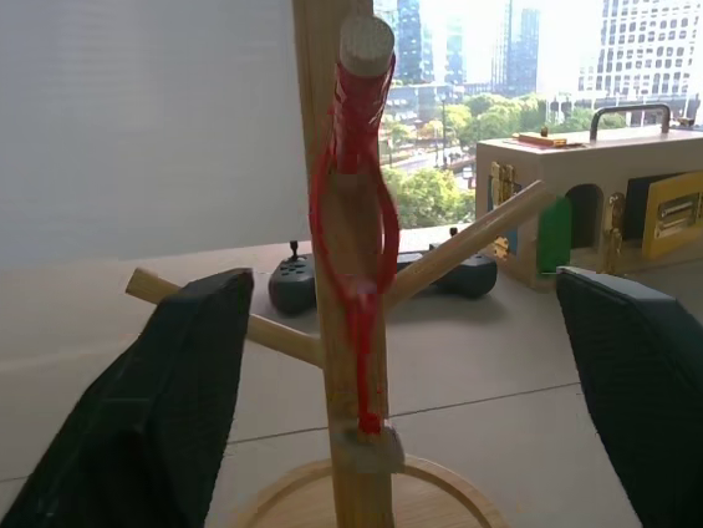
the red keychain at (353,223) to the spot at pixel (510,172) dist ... 38 cm
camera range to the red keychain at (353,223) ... 15 cm
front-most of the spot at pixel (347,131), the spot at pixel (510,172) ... the spot at pixel (347,131)
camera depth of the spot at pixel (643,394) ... 7 cm
